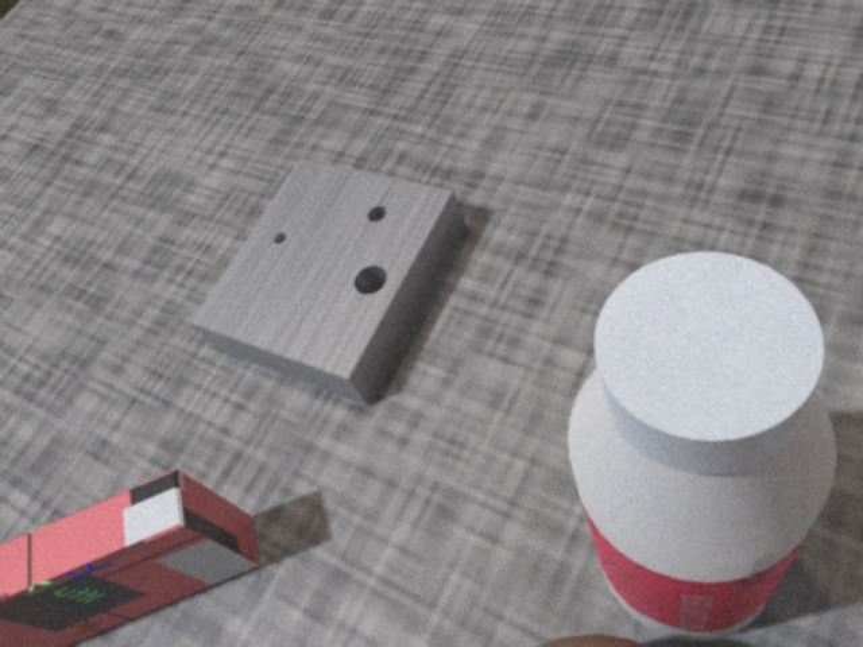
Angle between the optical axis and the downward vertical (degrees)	35
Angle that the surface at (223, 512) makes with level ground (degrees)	90
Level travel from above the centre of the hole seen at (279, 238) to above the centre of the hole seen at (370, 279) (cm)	4.4
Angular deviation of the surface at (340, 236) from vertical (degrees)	90
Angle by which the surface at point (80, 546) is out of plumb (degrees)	90
